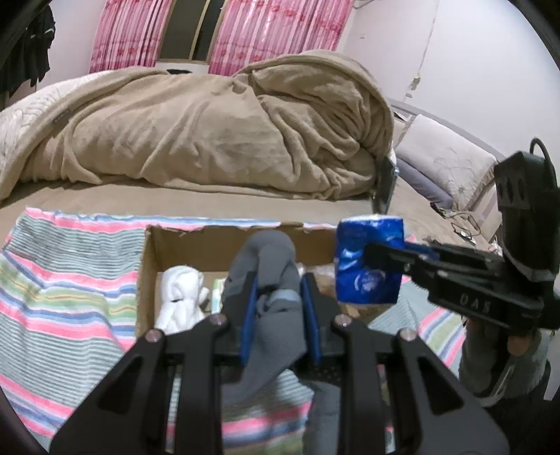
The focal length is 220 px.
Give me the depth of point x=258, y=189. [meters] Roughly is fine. 0.49 m
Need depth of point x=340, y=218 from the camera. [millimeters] 519 mm
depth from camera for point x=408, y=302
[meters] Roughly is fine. 0.29 m
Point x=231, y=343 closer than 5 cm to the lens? No
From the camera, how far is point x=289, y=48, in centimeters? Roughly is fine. 202 cm
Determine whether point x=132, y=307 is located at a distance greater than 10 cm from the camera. Yes
